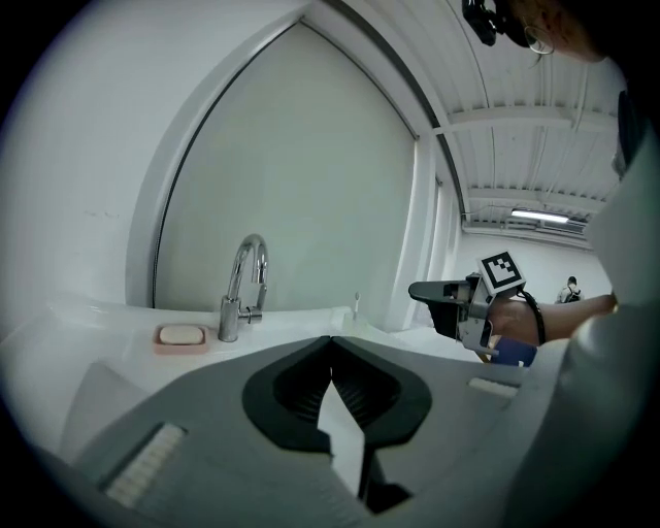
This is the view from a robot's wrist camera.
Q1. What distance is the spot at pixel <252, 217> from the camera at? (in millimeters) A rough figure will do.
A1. Approx. 512mm.

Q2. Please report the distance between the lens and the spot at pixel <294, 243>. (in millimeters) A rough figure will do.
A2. Approx. 642mm.

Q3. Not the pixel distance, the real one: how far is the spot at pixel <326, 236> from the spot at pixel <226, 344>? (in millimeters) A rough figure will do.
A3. Approx. 598mm.

